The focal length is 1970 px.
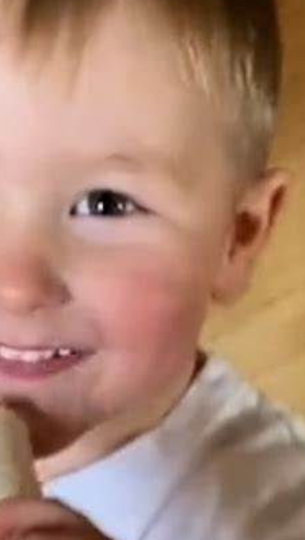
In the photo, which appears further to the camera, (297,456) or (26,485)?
(297,456)

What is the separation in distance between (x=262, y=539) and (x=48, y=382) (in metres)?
0.11

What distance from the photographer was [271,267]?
5.32 feet

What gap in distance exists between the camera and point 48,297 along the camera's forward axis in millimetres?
666

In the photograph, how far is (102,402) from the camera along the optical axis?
2.34 feet

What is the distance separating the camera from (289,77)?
187 cm

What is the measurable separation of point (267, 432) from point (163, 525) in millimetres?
59

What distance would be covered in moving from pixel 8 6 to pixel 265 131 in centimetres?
12

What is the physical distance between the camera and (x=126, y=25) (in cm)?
68

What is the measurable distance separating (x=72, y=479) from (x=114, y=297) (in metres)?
0.13

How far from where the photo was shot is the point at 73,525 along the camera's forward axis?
1.85ft

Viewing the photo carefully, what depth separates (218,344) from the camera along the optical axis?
153 centimetres

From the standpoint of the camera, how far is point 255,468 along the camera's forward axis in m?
0.77

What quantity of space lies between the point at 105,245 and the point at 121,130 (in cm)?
4

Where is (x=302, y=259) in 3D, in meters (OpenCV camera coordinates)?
(0.12, -0.01, 1.63)

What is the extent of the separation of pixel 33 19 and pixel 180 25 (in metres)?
0.05

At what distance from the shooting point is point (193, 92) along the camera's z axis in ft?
2.28

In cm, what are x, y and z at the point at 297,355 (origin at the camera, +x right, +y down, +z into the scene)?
(11, 7, 153)

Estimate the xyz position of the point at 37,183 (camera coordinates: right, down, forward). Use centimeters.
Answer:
(-4, -3, 67)
